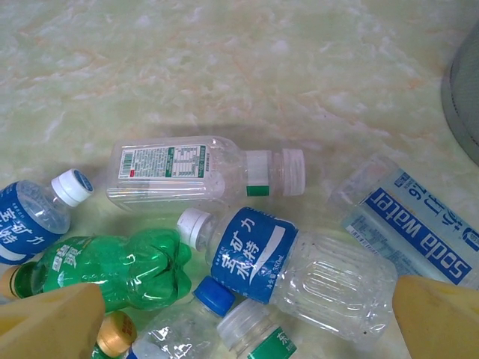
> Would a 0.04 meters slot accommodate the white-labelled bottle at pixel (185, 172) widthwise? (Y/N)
N
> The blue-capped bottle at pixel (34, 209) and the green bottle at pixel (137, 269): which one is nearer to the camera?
The green bottle
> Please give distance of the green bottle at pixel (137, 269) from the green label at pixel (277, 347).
0.112 meters
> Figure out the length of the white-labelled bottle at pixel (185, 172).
0.159 meters
